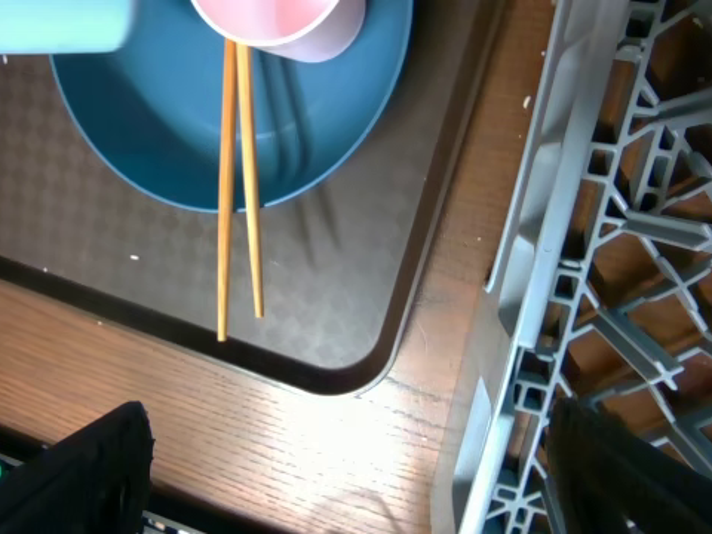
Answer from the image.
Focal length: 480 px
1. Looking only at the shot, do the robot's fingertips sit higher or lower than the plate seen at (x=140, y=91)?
The robot's fingertips are lower in the shot.
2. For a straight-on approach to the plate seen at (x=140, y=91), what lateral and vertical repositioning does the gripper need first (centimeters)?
Correction is 12.5 cm left and 4.6 cm up.
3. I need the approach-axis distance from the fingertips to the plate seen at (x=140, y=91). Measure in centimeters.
The plate seen at (x=140, y=91) is 24.4 cm ahead.
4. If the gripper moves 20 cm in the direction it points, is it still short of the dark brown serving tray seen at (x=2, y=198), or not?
Yes
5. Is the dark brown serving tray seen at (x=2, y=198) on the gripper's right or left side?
Should be left.
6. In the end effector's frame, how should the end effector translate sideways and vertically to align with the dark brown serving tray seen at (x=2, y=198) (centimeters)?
Go 24.7 cm left and 2.9 cm down.
